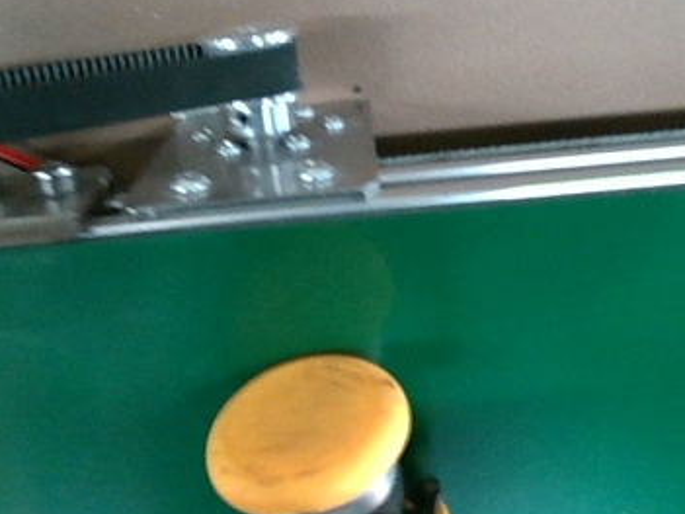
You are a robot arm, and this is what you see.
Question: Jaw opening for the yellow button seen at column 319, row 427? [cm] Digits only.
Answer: 4.1

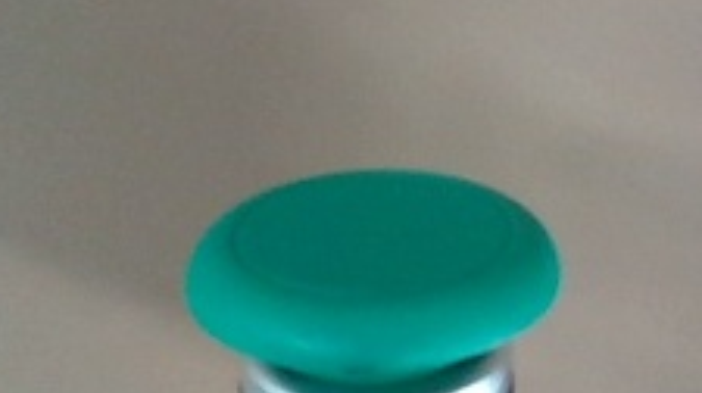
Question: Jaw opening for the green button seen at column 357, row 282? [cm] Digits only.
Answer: 3.9

